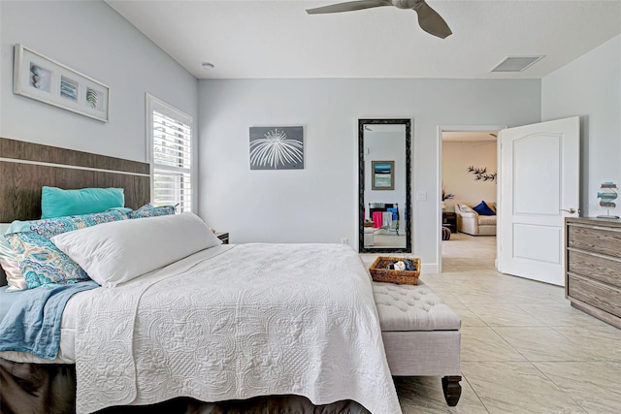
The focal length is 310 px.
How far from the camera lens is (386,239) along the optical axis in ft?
13.9

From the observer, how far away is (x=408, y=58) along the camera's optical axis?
3.55 metres

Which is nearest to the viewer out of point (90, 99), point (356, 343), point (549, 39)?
point (356, 343)

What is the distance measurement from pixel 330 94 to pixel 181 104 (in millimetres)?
1907

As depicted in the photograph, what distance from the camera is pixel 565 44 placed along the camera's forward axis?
3211 millimetres

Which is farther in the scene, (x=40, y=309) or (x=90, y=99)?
(x=90, y=99)

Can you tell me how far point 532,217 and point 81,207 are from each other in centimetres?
465

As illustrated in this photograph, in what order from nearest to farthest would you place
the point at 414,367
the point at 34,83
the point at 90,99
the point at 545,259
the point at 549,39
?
1. the point at 414,367
2. the point at 34,83
3. the point at 90,99
4. the point at 549,39
5. the point at 545,259

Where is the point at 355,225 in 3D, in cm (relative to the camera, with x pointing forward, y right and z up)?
(422, 62, -25)

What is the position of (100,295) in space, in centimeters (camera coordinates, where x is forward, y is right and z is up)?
(138, -94, -40)

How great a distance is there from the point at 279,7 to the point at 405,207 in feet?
9.24

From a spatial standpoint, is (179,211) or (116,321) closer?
(116,321)

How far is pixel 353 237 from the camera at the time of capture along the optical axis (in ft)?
13.9

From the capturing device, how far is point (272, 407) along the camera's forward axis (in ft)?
4.52

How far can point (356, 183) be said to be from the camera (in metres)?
4.20

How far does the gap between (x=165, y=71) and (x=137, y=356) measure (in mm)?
3096

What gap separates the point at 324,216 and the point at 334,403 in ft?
9.76

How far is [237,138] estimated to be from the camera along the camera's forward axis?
4.22 metres

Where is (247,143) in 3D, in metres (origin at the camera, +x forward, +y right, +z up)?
(4.21, -0.86, 0.88)

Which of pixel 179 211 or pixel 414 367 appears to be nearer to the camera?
pixel 414 367

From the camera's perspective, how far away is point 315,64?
3691mm

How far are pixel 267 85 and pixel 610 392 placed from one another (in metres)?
4.28

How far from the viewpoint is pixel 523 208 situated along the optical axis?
3.96 metres
